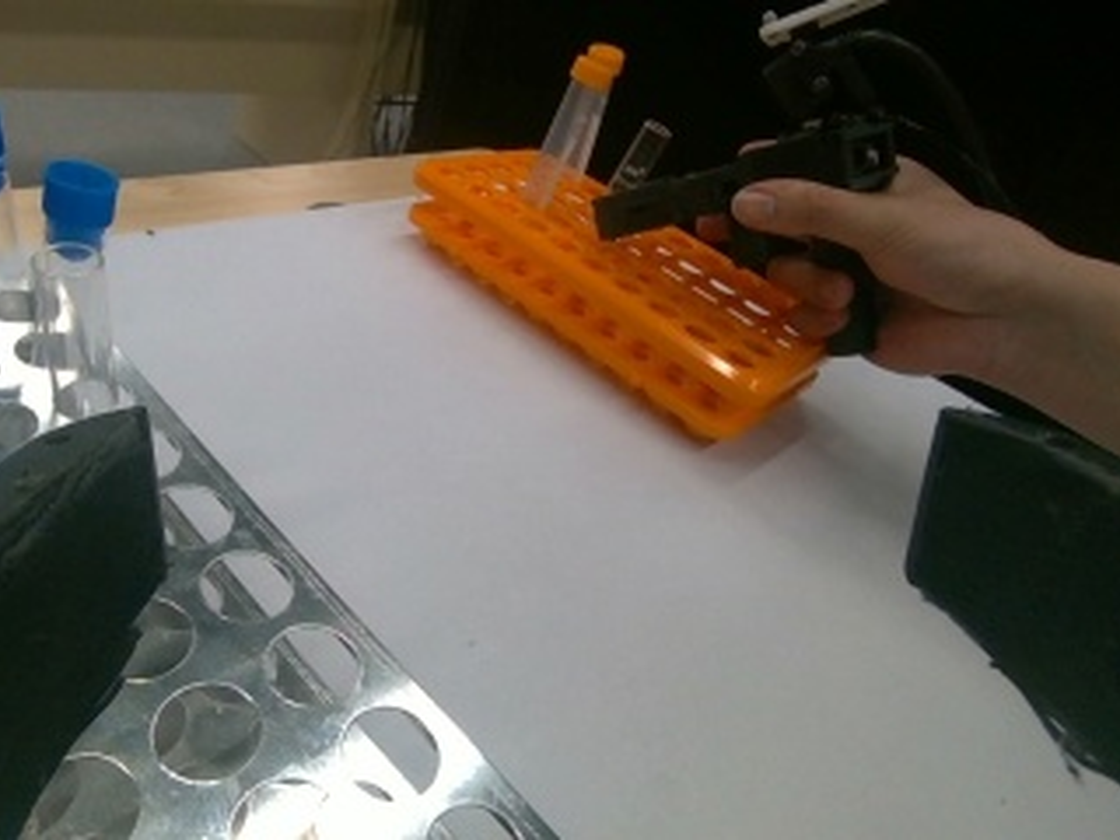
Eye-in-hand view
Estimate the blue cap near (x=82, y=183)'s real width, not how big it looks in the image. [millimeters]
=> 15mm
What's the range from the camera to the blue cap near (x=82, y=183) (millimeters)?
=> 176mm
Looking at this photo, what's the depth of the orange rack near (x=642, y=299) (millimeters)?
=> 385mm
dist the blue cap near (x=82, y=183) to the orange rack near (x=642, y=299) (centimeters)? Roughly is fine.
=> 28cm
